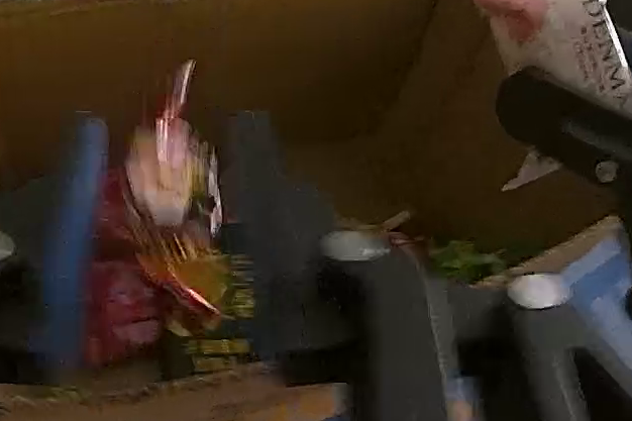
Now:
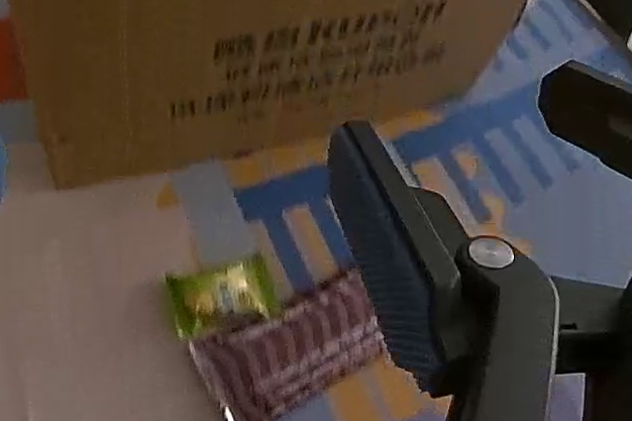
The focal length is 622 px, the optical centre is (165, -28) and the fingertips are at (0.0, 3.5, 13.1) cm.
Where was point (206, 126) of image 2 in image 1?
[194, 387]
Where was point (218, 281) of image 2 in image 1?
out of view
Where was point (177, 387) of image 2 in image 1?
out of view
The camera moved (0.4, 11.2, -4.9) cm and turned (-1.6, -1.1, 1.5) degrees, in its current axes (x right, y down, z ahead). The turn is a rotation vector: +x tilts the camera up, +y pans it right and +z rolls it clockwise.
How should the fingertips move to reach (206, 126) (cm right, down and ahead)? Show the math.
Match in image 1: (194, 387)
Lens distortion: too large to triangulate
Depth by eye: about 25.8 cm
Right of the camera = (x - centre x) * depth / focal length = (206 - 165) * 25.8 / 622 = 1.7 cm
Down from the camera = (y - centre y) * depth / focal length = (126 - (-28)) * 25.8 / 622 = 6.4 cm
From the fingertips = (right, down, depth) - fingertips = (1.7, 6.4, 25.8) - (0.0, 3.5, 13.1) = (1.7, 2.9, 12.7) cm
Between the fingers? no
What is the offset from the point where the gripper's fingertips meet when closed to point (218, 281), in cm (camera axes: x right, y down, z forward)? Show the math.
Match in image 1: out of view, so can't triangulate
Depth by eye: about 22.7 cm
Right of the camera: about 2.1 cm
Down from the camera: about 12.4 cm
From the fingertips = (right, down, depth) - fingertips = (2.1, 12.4, 22.7) - (0.0, 3.5, 13.1) = (2.1, 8.9, 9.6) cm
Between the fingers? no
